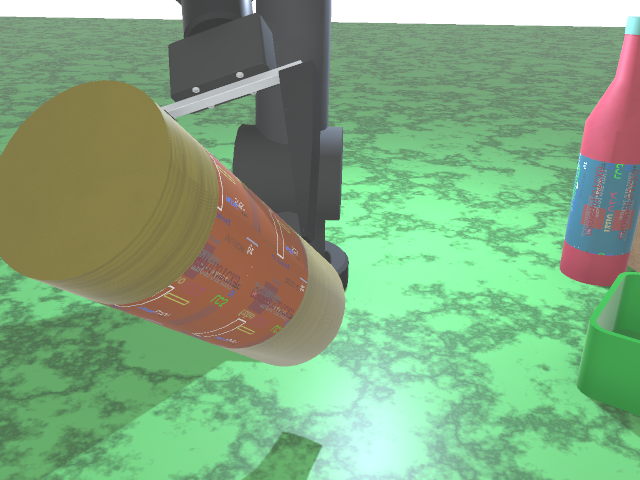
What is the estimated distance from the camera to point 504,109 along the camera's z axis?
174.1 cm

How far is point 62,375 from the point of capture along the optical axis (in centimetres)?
56.9

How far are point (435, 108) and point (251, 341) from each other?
1482 millimetres

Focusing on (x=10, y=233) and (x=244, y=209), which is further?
(x=244, y=209)

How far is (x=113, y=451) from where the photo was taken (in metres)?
0.480

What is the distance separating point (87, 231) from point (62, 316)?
47.0 centimetres

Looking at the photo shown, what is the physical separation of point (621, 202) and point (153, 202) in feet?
2.041

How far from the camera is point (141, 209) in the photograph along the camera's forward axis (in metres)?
0.237

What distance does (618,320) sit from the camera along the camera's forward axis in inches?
25.55

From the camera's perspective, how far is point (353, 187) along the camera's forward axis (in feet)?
3.557

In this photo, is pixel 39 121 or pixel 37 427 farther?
pixel 37 427

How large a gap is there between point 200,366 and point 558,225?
1.957ft

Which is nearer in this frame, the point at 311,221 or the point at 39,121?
the point at 39,121

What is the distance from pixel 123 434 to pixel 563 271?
549mm

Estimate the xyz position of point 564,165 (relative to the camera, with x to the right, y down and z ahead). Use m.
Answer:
(0.479, -0.146, 1.230)

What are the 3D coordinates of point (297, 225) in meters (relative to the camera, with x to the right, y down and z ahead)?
(-0.024, -0.016, 0.677)

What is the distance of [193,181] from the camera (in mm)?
256

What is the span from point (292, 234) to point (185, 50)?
174mm

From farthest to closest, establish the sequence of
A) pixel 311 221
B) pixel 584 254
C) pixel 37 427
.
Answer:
pixel 584 254, pixel 37 427, pixel 311 221

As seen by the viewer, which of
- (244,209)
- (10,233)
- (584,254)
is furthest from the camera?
(584,254)

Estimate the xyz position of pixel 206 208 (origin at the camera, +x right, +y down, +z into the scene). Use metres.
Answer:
(-0.048, -0.013, 0.266)

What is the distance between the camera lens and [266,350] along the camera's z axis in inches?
15.39

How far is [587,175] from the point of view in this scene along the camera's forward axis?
72.0 centimetres
